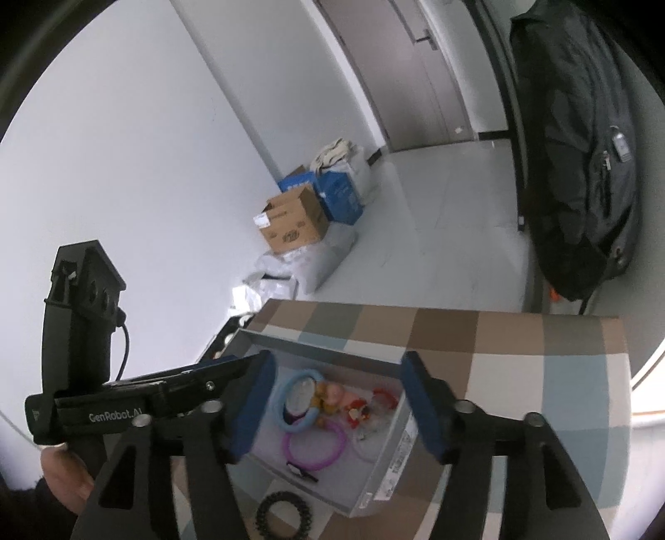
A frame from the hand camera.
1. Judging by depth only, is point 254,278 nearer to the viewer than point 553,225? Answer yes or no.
No
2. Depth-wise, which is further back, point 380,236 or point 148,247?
Point 380,236
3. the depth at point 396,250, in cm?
105.2 centimeters
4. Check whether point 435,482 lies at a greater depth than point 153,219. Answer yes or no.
No
